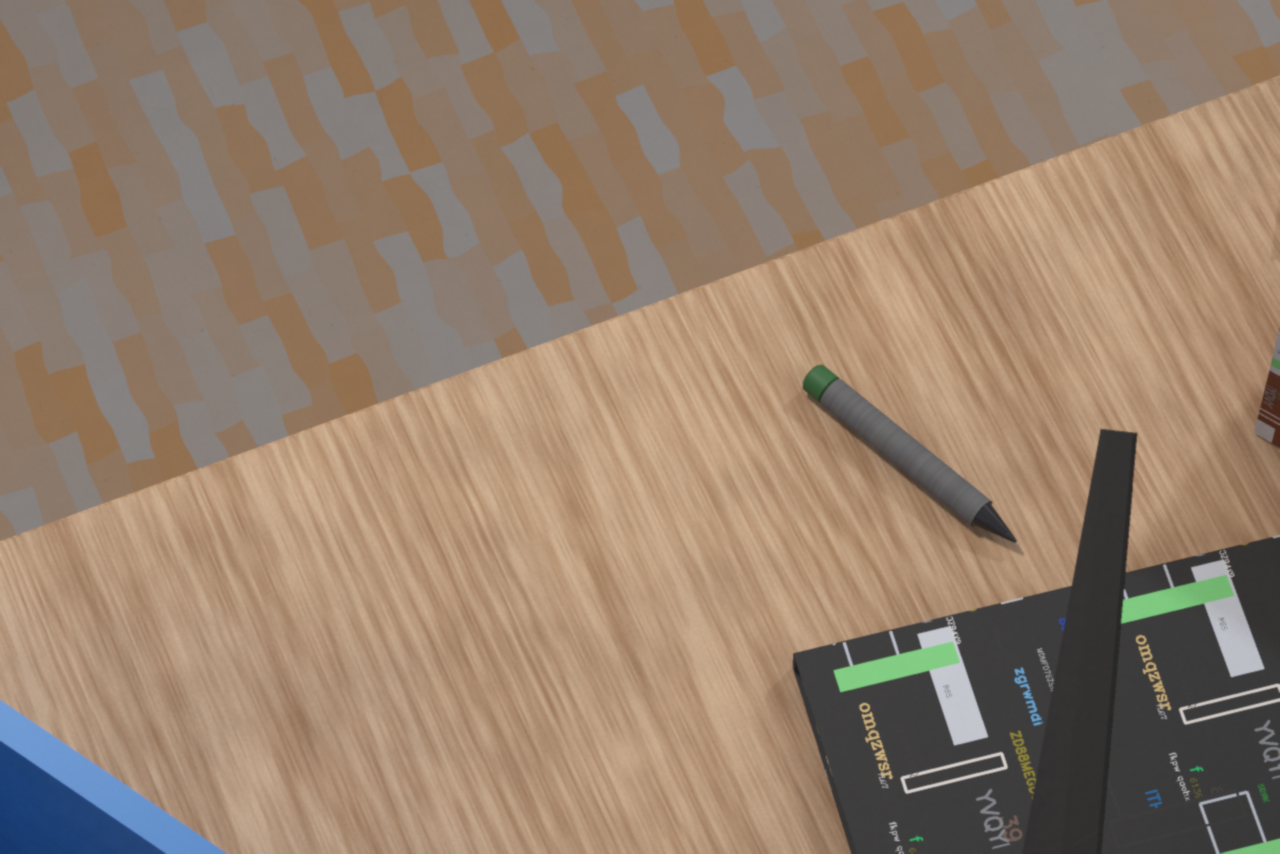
<question>Which is farther from the spot the photo was taken from, the pen at (904, 451) or the spot at (229, 28)? Tell me briefly.</question>
<answer>The spot at (229, 28).</answer>
<question>How far does the spot at (847, 698) sit from the pen at (904, 451)? Tell me briefly.</question>
<answer>Straight line: 0.3 ft.</answer>
<question>How far is the spot at (791, 240) from me, looking through this camera? Tell me briefly.</question>
<answer>About 8.4 ft.</answer>
